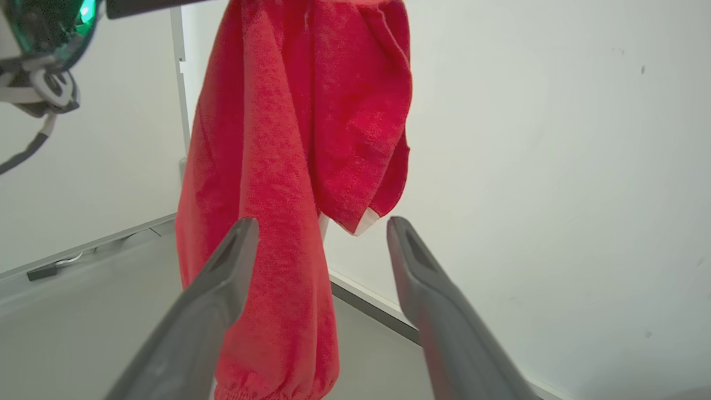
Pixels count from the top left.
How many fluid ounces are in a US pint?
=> 16 fluid ounces
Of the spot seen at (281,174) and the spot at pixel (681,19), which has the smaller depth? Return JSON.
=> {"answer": "spot seen at (281,174)"}
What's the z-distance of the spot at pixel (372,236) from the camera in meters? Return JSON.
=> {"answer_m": 0.694}
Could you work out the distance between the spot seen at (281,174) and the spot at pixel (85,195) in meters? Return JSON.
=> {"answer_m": 0.848}
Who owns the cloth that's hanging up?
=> The photo can't show that.
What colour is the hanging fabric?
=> The hanging fabric is bright red.
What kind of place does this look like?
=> It looks like an indoor space with plain white walls and a grey floor.
